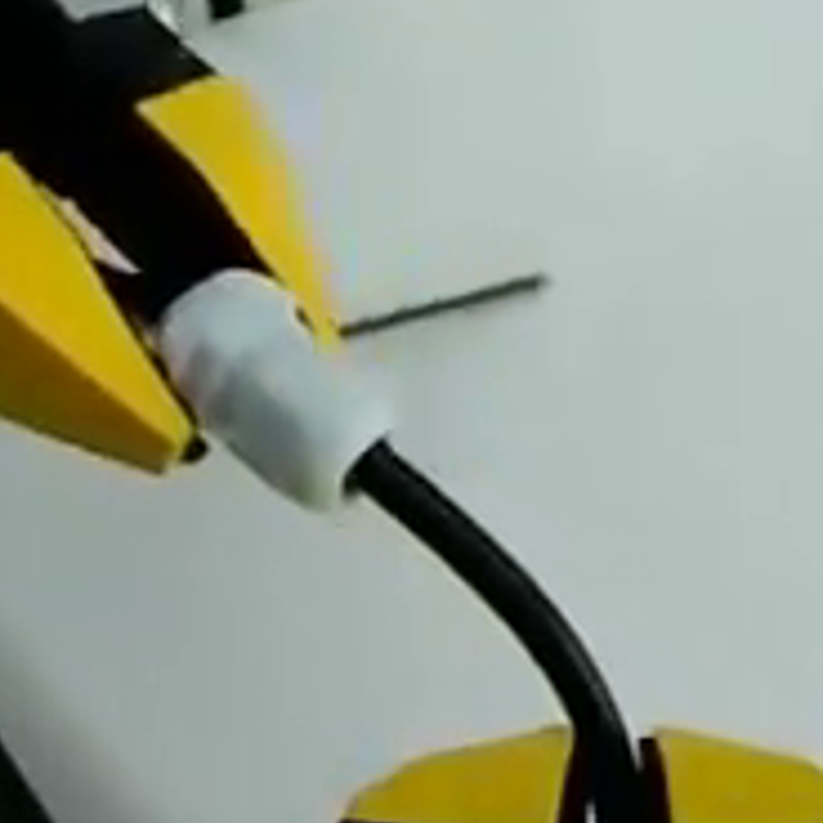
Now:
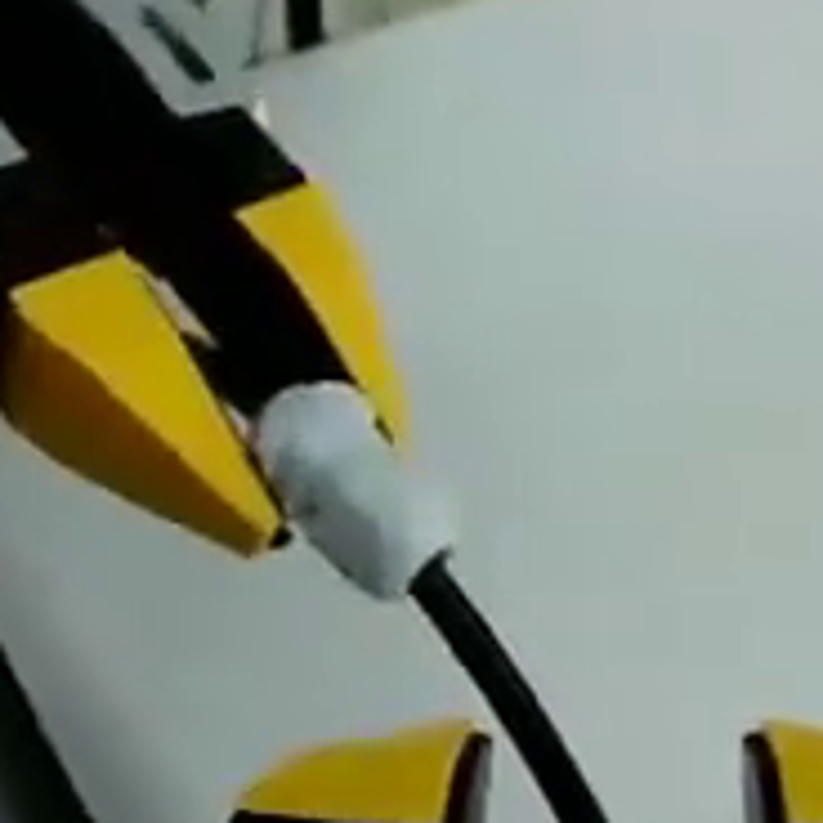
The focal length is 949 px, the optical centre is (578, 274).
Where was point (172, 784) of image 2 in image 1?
[116, 761]
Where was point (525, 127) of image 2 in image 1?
[449, 81]
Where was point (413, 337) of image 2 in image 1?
[342, 293]
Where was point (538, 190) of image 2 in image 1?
[464, 141]
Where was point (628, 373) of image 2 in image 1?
[561, 315]
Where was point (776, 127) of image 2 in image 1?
[703, 68]
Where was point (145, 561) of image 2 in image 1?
[80, 534]
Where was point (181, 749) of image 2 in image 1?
[124, 723]
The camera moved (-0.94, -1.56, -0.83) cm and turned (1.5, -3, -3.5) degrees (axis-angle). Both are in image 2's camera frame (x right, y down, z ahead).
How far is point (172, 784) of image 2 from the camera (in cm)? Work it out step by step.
Match in image 1: (116, 761)
Lens distortion: too large to triangulate
Estimated depth ≈ 25.9 cm
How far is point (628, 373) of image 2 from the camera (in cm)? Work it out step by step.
Match in image 1: (561, 315)
Lens distortion: small
With the camera's turn undone = (561, 315) rotated by (-1.5, 3, 3.5) degrees = (607, 340)
Shift in y = 340 − 373 = -33 px
Pixels from centre = 340 − 274 = 66 px
Depth = (focal length × move down − pixels from centre × move ahead) / shift = (949 × (-1.56) − 66 × (-0.83)) / (-33) = (-1480.44 − (-54.78)) / (-33) = -1425.66 / (-33) = 43.2 cm
